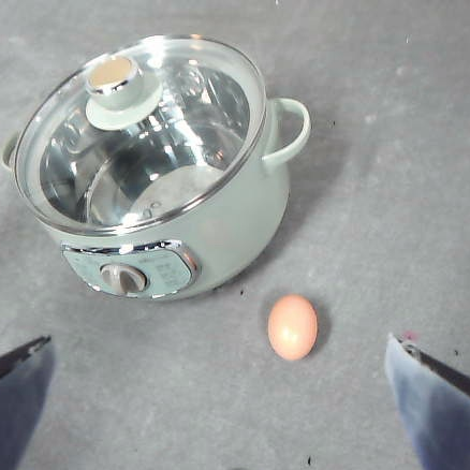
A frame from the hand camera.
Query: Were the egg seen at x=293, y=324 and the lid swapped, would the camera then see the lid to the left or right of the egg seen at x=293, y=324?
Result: right
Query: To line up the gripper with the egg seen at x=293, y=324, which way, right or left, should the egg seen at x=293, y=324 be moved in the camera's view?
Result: left
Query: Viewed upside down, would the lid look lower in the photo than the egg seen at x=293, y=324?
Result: yes
